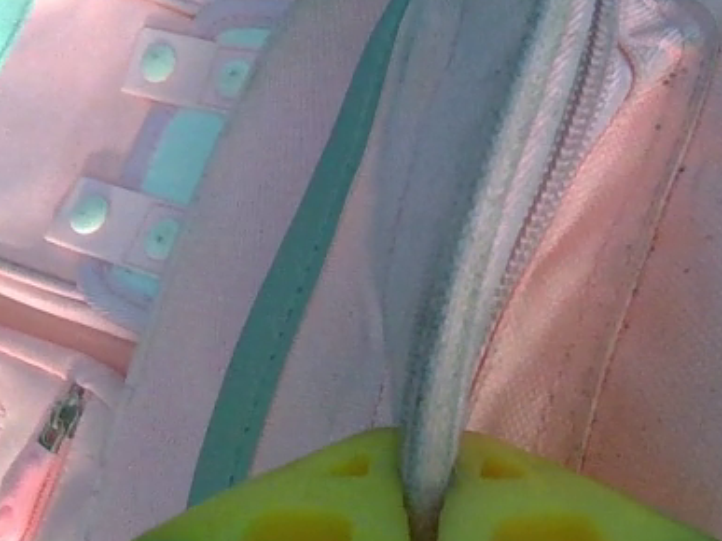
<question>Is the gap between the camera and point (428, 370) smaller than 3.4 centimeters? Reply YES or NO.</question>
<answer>NO</answer>
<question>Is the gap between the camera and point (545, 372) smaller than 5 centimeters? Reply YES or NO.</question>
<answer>NO</answer>
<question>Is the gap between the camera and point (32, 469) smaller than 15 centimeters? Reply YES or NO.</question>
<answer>NO</answer>
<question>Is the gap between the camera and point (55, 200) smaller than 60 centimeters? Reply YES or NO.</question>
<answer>YES</answer>
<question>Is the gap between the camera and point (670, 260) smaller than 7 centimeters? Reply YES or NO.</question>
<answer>NO</answer>
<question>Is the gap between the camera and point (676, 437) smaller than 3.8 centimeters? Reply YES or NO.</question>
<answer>NO</answer>
